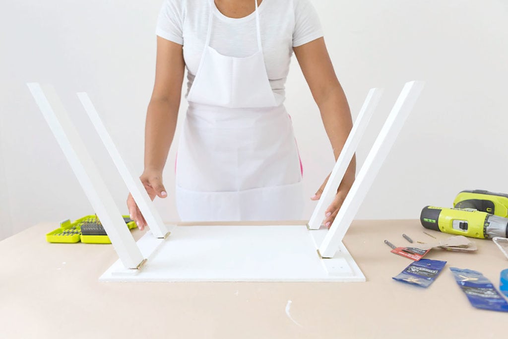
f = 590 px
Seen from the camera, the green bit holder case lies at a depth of 53.6 inches.
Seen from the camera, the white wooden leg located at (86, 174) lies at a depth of 43.7 inches.
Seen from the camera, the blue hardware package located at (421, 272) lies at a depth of 45.1 inches.
